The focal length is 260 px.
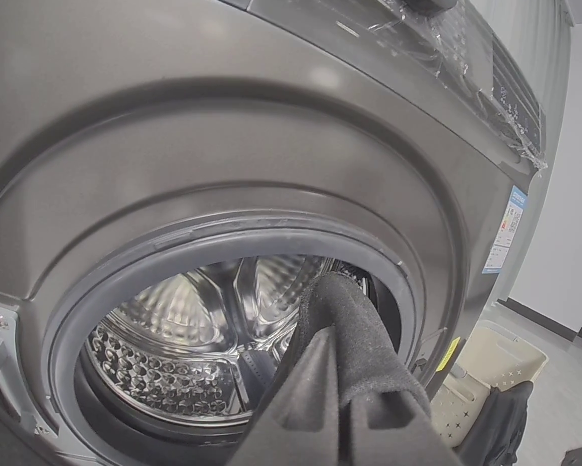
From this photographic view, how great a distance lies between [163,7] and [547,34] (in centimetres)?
240.1

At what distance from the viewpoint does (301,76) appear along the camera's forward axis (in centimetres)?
11.3

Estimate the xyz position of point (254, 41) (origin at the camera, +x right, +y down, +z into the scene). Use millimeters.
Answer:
(-20, -85, 99)

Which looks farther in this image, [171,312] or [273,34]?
[171,312]

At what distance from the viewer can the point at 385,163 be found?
159mm

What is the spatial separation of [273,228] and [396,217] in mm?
94

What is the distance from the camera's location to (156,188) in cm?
12.3

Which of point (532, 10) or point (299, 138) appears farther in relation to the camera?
point (532, 10)

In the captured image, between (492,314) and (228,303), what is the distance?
7.487ft

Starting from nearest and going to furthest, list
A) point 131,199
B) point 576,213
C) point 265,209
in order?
point 131,199 < point 265,209 < point 576,213

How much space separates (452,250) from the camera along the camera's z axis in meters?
0.221

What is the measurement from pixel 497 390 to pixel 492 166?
48.7 centimetres

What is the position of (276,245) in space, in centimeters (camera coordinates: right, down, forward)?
(-0.8, 0.7, 14.9)

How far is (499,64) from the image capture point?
0.509 ft

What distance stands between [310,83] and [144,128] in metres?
0.082

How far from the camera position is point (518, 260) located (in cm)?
170.2

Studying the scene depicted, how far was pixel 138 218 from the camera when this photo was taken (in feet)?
0.409

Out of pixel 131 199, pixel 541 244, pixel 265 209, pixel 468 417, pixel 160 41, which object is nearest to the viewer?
pixel 160 41

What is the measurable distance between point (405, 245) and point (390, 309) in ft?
0.214

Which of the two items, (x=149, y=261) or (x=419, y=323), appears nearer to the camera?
(x=149, y=261)

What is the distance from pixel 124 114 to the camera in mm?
102

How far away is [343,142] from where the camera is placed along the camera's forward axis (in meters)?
0.144

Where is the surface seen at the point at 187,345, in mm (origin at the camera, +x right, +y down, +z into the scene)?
(-209, 224, 504)
